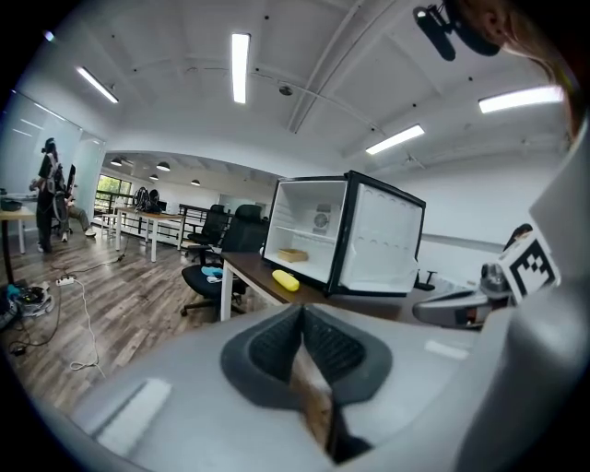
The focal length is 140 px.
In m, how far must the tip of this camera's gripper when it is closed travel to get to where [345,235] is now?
0.409

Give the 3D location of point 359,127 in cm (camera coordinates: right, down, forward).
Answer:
(138.3, -237.8, 249.9)

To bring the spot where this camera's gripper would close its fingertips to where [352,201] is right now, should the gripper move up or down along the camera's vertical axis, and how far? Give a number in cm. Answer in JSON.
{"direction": "up", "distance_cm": 17.3}

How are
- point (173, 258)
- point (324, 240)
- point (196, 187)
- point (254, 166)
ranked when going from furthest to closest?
point (196, 187), point (254, 166), point (173, 258), point (324, 240)

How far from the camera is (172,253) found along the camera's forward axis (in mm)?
2257

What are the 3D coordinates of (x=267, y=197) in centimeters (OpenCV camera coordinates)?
(-110.4, -134.9, 497.1)

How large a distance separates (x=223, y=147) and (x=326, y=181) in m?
3.322

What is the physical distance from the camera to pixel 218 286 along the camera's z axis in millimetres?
959

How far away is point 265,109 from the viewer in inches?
99.28

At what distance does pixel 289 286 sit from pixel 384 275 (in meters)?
0.402

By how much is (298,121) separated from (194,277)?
365.1cm

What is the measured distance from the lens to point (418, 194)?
289.6cm

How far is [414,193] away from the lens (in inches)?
118.55

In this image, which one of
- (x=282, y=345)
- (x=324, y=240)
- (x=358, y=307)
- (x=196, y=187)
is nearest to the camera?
(x=282, y=345)

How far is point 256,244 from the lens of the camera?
1.286m

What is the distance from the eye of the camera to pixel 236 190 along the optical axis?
4494 millimetres

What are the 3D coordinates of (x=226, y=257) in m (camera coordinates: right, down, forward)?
(-0.422, 0.139, 0.764)

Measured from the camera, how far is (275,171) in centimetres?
323.0

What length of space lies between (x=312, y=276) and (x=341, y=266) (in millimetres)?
152

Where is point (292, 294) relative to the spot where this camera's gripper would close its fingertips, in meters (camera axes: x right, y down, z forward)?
(-0.027, 0.170, 0.380)

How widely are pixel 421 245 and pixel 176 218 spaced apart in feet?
18.171

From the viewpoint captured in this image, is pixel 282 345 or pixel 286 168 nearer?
pixel 282 345

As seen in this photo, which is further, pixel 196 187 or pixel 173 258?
pixel 196 187

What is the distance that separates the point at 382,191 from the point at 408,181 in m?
4.045

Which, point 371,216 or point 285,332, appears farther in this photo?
point 371,216

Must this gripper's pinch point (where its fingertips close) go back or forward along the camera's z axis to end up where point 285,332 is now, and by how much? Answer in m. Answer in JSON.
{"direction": "back", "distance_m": 0.026}

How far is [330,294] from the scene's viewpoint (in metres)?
0.506
